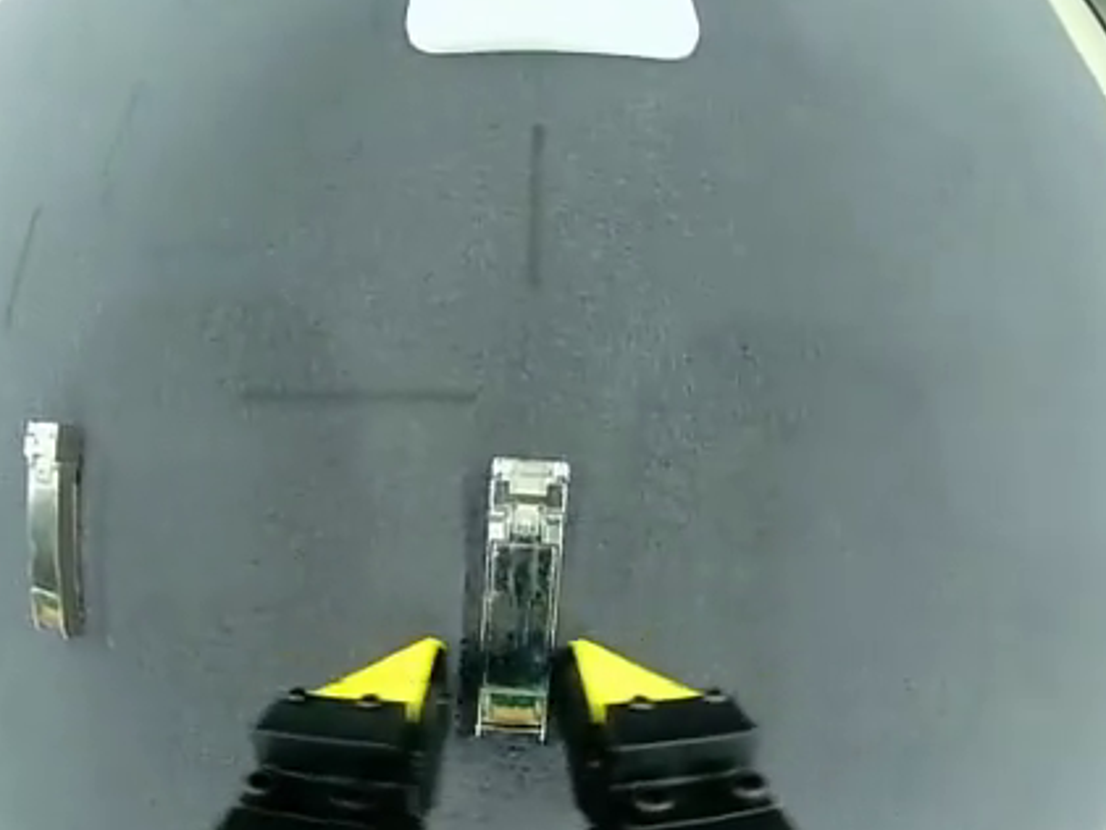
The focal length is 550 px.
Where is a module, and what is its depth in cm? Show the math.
Position in the image: (518, 550)
Opposite edges: (480, 595), (559, 601)
Size in the image = sqrt((559 - 480)**2 + (601 - 595)**2) = 79 px
Real size ~ 1.6 cm
Depth = focal length * real size / size in the image = 550 * 1.6 / 79 = 11.1 cm
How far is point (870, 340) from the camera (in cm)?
11.5
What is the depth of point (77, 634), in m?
0.109
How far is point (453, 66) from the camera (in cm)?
12.2
